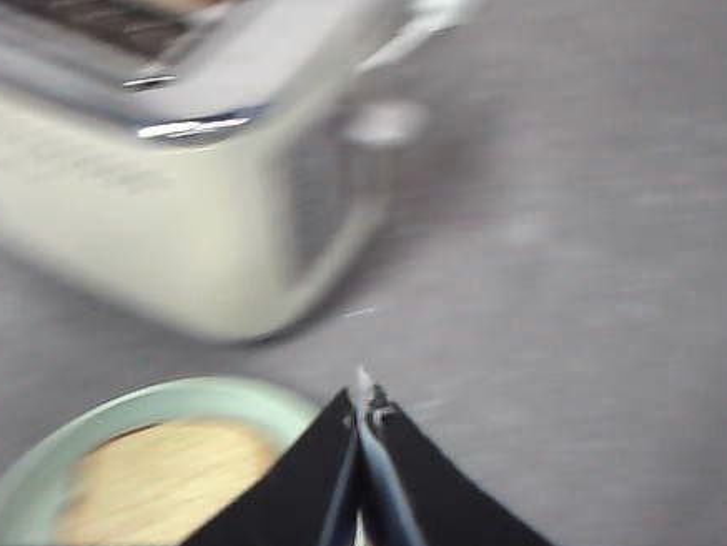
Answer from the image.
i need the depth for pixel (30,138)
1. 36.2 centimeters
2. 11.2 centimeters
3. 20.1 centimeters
1.
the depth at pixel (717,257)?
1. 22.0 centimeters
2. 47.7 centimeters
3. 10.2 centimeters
2.
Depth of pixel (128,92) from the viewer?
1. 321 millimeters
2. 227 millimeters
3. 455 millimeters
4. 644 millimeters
1.
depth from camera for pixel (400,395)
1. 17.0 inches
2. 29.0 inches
1.
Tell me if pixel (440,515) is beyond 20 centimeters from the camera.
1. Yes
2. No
2.
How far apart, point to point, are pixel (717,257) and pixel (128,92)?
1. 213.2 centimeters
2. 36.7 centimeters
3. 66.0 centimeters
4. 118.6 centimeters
2.
